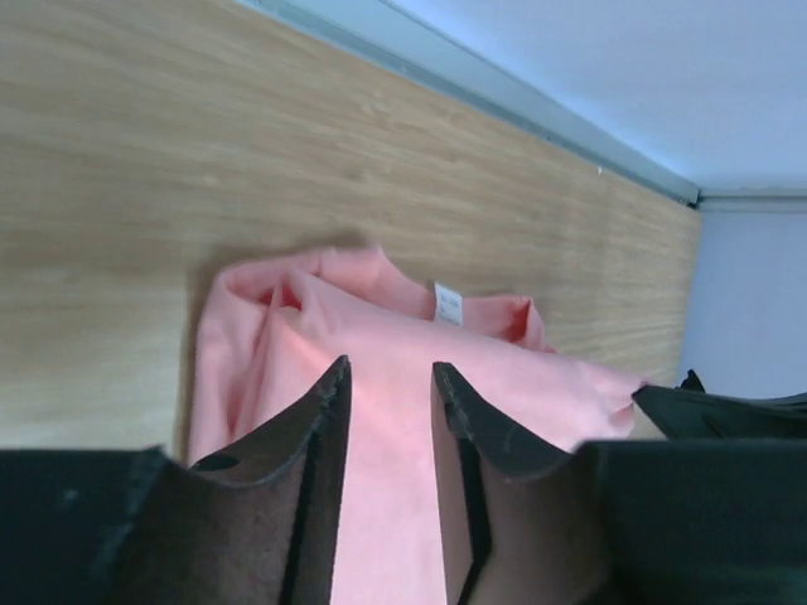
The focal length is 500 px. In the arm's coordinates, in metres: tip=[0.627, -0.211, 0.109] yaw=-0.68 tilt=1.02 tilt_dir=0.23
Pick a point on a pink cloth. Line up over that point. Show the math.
Pink cloth: at (281, 318)
Going straight down, the gripper lands at: (276, 335)
Error right in the picture ≈ 0.003 m
Error up in the picture ≈ 0.005 m
Picture right, in the arm's axes = (cos(yaw), sin(yaw)) = (cos(-0.68), sin(-0.68)) = (0.778, -0.629)
Picture up, in the arm's axes = (-sin(yaw), cos(yaw)) = (0.629, 0.778)
Move = error right · picture right + error up · picture up = 0.003 · (0.778, -0.629) + 0.005 · (0.629, 0.778) = (0.005, 0.002) m
Target = tip + move = (0.627, -0.211) + (0.005, 0.002) = (0.632, -0.209) m
Length of the move = √(0.005² + 0.002²) = 0.005 m
Already lined up (within 0.02 m)? 0.005 < 0.02, so yes
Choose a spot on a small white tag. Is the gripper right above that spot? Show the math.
Small white tag: at (449, 301)
Going straight down, the gripper lands at: (276, 335)
Error right in the picture ≈ 0.126 m
Error up in the picture ≈ 0.000 m
Picture right, in the arm's axes = (cos(yaw), sin(yaw)) = (cos(-0.68), sin(-0.68)) = (0.778, -0.629)
Picture up, in the arm's axes = (-sin(yaw), cos(yaw)) = (0.629, 0.778)
Move = error right · picture right + error up · picture up = 0.126 · (0.778, -0.629) + 0.000 · (0.629, 0.778) = (0.098, -0.079) m
Target = tip + move = (0.627, -0.211) + (0.098, -0.079) = (0.725, -0.290) m
Length of the move = √(0.098² + (-0.079)²) = 0.126 m
Lined up (within 0.02 m)? 0.126 ≥ 0.02, so no
